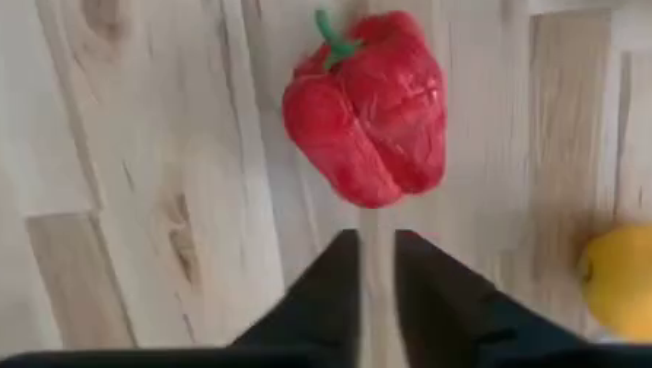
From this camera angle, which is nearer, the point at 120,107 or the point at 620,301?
the point at 620,301

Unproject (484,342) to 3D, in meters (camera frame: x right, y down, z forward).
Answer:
(0.020, 0.020, 0.060)

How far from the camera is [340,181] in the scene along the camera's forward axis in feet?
0.625

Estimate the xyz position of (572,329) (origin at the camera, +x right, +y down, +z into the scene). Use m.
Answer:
(0.139, 0.082, 0.264)

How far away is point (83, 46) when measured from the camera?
0.746 feet

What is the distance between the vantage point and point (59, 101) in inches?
9.28

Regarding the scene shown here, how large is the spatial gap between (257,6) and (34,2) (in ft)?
0.345

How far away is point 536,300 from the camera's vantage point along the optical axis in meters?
0.259

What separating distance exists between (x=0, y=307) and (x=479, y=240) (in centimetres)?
26.7

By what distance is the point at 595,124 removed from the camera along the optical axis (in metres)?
0.229

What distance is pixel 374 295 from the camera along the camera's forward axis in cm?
26.2

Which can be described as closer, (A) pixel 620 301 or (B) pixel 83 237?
(A) pixel 620 301

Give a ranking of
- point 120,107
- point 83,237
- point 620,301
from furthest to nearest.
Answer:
point 83,237 → point 120,107 → point 620,301

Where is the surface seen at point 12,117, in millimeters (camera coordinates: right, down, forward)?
(-157, -33, 239)

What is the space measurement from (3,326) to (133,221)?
105 mm

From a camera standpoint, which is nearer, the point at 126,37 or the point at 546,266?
the point at 126,37

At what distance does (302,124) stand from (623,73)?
16.0 cm

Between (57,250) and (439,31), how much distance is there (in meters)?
0.229

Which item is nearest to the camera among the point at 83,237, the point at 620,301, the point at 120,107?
the point at 620,301

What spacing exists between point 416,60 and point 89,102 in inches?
6.40

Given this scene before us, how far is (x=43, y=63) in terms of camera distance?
23.1 cm

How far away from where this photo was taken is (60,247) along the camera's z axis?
259 millimetres

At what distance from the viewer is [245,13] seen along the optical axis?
0.221 metres
